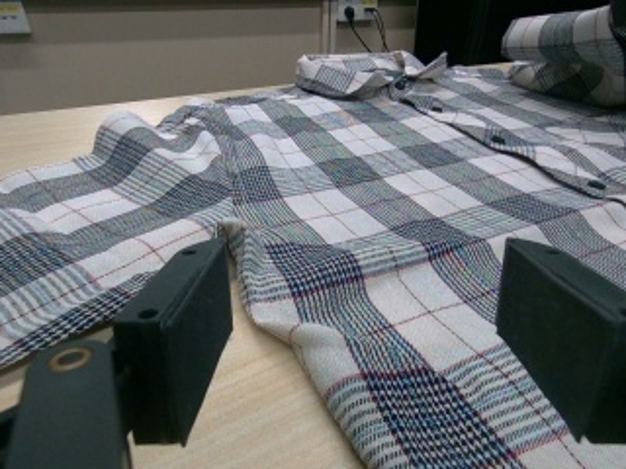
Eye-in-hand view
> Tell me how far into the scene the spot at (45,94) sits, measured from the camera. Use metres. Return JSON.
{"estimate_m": 1.38}
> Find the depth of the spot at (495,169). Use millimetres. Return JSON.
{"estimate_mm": 298}
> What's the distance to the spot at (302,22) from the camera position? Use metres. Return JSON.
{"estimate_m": 1.59}
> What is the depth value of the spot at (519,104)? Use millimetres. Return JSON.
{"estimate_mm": 422}
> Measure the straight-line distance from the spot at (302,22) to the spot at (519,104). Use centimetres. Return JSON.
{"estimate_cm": 137}
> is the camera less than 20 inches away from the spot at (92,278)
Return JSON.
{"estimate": true}
